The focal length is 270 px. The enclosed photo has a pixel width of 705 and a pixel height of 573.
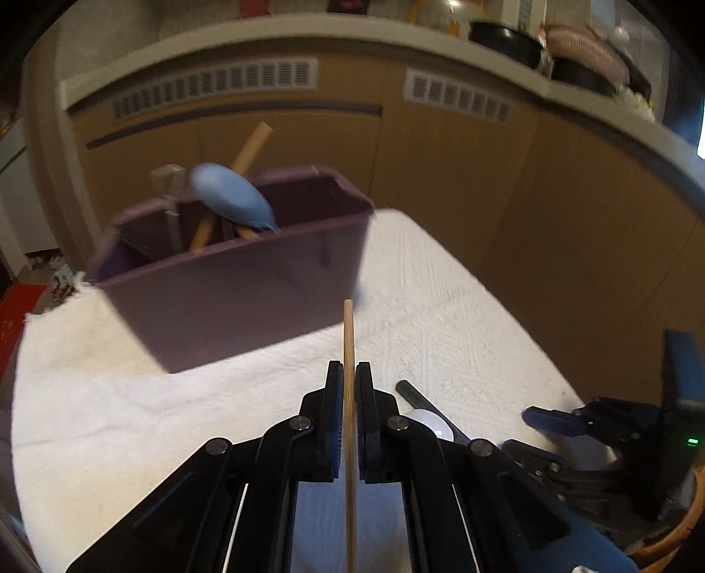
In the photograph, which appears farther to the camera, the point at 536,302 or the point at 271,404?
the point at 536,302

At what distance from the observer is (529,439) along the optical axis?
0.563 feet

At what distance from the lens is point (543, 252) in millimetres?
580

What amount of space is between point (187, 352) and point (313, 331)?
0.106 metres

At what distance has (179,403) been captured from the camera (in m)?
0.166

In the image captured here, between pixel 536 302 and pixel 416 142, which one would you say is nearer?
pixel 416 142

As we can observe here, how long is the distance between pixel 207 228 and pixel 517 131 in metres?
0.746

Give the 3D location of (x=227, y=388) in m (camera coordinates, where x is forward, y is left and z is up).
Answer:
(0.183, 0.094, -0.067)

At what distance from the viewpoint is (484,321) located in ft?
0.840

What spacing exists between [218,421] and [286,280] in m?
0.113

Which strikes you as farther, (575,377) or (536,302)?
(536,302)

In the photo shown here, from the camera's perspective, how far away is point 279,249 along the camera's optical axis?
0.495ft

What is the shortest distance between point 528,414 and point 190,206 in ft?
1.057

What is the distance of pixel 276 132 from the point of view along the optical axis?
53.1cm

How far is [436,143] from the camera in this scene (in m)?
0.562

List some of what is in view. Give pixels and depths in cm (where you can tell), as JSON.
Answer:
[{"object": "purple caddy", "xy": [229, 300], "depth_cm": 16.1}, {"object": "wooden chopstick", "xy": [349, 352]}]

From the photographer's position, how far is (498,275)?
77.4 centimetres

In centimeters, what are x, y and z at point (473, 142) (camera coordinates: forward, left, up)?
(55.2, -31.1, 39.8)
